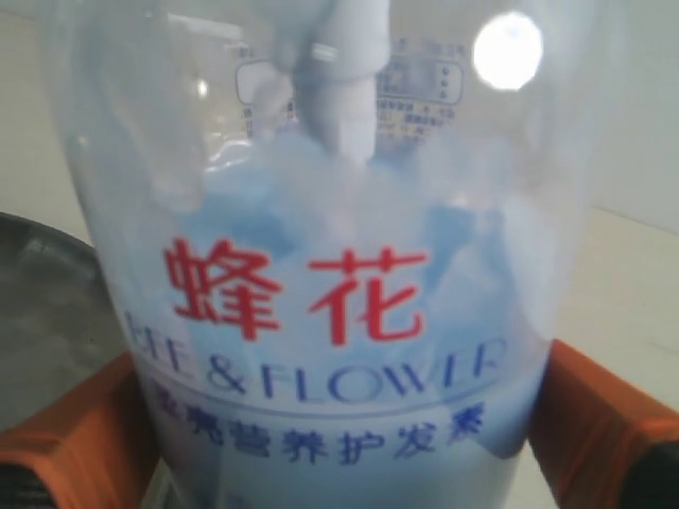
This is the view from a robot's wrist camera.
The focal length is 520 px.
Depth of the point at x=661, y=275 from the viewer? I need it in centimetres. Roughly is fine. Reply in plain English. From the lens, the point at x=661, y=275 is about 37 cm away.
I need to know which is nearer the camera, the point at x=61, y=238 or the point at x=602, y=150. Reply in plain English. Depth-wise, of the point at x=61, y=238 and the point at x=602, y=150, the nearer is the point at x=61, y=238.
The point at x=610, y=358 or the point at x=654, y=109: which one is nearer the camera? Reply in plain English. Of the point at x=654, y=109 and the point at x=610, y=358, the one nearer the lens is the point at x=610, y=358.
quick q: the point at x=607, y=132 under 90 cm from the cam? yes
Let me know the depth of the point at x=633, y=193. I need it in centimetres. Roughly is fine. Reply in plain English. The photo places the point at x=633, y=193 at a depth of 40 cm.
